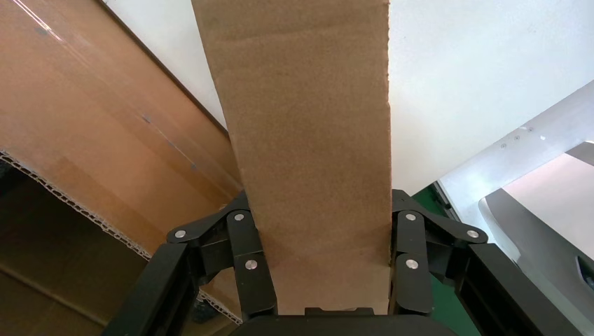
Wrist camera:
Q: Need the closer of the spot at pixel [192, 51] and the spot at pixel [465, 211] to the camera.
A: spot at pixel [192, 51]
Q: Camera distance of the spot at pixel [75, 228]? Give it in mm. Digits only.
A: 421
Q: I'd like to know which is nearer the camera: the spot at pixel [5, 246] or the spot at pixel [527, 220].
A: spot at pixel [5, 246]
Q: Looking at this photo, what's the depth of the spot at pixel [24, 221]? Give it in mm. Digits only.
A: 379
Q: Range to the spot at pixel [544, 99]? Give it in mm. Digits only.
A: 370
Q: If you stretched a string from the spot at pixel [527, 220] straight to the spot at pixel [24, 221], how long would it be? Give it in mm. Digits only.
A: 999
